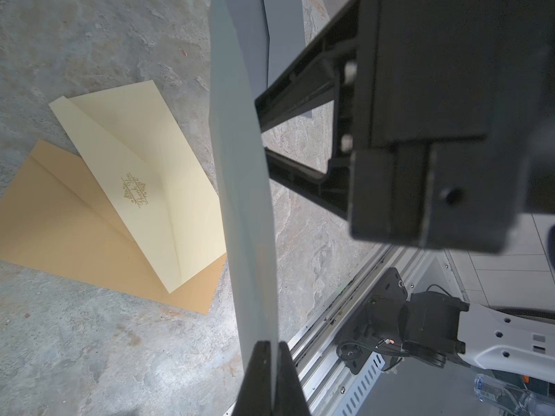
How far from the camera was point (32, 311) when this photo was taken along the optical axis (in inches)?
7.86

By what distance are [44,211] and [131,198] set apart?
7.1 centimetres

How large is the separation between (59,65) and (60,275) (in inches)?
7.79

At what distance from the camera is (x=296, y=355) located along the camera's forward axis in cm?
33.5

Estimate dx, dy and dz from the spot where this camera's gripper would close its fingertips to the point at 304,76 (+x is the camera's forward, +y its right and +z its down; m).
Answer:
(0.014, 0.013, -0.109)

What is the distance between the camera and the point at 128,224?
249 millimetres

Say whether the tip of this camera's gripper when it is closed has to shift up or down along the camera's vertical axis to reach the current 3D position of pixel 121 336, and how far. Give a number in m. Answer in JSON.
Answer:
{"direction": "down", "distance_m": 0.068}

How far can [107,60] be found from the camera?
26.3 cm

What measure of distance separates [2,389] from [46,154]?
194mm

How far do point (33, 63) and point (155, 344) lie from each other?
292 mm

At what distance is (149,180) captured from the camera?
26.6 cm

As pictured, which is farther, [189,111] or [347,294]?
[347,294]

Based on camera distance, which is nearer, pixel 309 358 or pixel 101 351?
pixel 101 351

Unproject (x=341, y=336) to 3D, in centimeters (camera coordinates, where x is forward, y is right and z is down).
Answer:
(36.9, 10.3, 19.5)

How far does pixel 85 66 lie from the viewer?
251mm

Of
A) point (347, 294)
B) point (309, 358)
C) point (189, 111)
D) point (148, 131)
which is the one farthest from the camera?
point (347, 294)

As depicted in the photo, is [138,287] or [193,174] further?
[193,174]

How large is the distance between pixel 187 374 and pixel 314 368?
18.6 cm

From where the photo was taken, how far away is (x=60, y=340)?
0.206 metres

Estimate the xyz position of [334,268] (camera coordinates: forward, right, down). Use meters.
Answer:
(0.398, 0.098, 0.099)

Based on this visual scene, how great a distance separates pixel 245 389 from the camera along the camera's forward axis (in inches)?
2.57

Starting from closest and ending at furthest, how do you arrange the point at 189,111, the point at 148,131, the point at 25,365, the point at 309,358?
the point at 25,365
the point at 148,131
the point at 189,111
the point at 309,358

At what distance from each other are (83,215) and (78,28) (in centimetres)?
18.9

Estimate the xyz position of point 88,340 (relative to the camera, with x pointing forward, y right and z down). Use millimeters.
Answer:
(217, -183, 120)

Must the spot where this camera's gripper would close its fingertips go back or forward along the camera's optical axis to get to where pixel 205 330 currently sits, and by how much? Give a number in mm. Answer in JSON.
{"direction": "forward", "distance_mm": 181}

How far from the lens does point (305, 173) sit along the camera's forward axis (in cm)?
10.3

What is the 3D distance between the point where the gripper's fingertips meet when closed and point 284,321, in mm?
259
